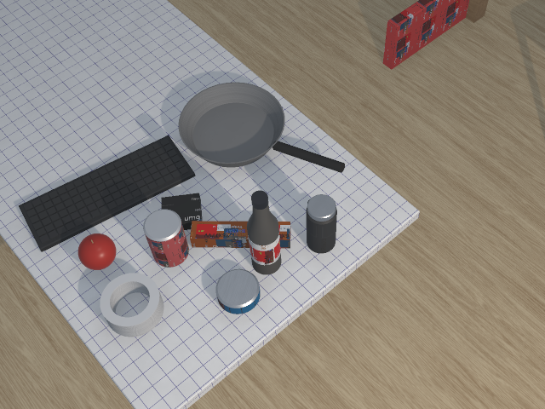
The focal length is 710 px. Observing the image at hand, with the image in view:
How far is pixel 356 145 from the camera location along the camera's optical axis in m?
2.688

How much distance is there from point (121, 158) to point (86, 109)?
0.194 metres

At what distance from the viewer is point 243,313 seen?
1385mm

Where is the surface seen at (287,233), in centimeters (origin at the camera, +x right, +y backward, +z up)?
(3.0, -144.6, -5.9)

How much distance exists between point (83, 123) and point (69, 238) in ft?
1.043

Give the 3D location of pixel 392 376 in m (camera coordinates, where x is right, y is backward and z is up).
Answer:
(0.370, -2.177, -0.526)

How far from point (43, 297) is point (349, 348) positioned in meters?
1.020

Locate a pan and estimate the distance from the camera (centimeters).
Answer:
(239,127), 165.2 centimeters

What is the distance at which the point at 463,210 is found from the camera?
2500 millimetres

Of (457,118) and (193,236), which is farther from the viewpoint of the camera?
(457,118)

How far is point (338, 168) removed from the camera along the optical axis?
149.0cm

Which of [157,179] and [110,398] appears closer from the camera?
[157,179]

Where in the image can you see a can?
[166, 238]

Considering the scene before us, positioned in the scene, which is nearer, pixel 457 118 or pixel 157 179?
pixel 157 179

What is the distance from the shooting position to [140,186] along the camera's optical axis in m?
1.554

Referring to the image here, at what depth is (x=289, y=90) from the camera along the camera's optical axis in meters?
2.859

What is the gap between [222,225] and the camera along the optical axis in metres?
1.465

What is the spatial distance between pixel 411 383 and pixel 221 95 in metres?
1.081

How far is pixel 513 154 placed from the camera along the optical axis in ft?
8.624

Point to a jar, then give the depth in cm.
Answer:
(321,223), 136.0 cm
